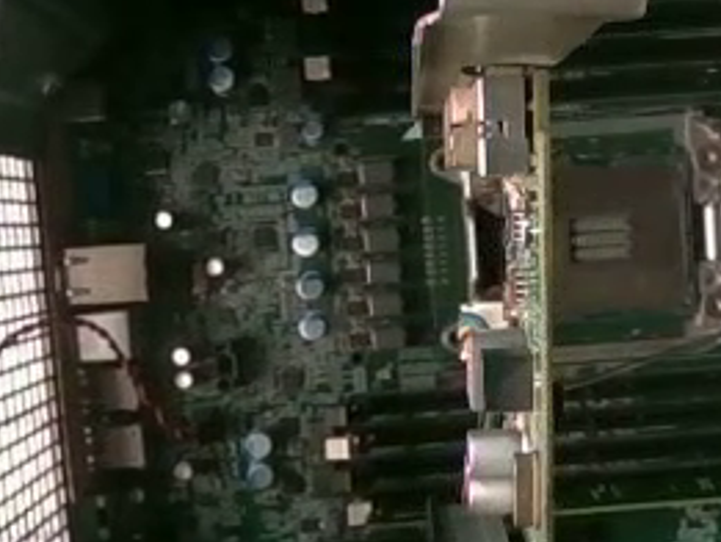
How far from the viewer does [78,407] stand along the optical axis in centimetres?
33.2

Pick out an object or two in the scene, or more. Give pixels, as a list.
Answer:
- gpu (531,288)

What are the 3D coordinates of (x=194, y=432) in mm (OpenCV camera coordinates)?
(-51, 50, 341)

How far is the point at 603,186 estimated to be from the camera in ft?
1.117

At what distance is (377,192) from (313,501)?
0.333 feet

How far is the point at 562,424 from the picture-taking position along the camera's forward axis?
0.344 m

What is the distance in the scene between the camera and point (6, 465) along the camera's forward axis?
0.279 metres

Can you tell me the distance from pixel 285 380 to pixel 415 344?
4.3 cm

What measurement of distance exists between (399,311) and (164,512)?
0.328 ft

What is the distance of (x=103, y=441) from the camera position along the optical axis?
0.340 m

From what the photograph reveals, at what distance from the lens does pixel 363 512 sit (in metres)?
0.331

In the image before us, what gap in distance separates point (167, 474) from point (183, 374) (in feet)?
0.110

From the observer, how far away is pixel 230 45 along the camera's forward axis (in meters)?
0.341

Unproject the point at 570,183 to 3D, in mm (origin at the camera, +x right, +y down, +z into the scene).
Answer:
(67, -27, 341)

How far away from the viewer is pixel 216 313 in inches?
13.80
